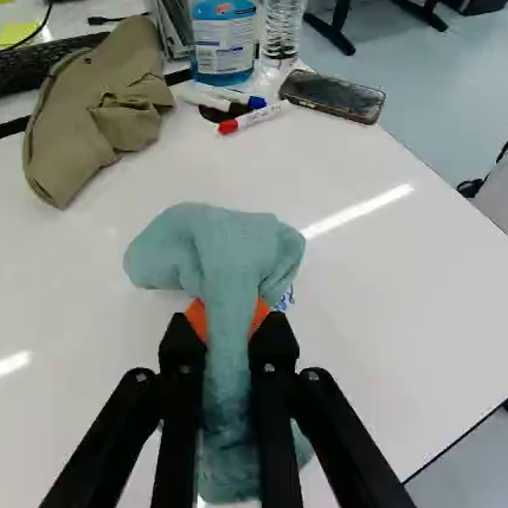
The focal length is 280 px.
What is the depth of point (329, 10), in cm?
214.5
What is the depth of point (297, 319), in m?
0.292
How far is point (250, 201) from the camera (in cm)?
36.6
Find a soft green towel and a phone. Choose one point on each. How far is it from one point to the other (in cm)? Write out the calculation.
Soft green towel: at (229, 257), depth ≈ 13.7 cm
Phone: at (334, 96), depth ≈ 45.1 cm
Offset in the image plane ≈ 31.1 cm
Depth offset = 45.1 − 13.7 = 31.4 cm
Total distance = √(offset in the image plane² + depth offset²) = √(31.1² + 31.4²) = 44.2 cm
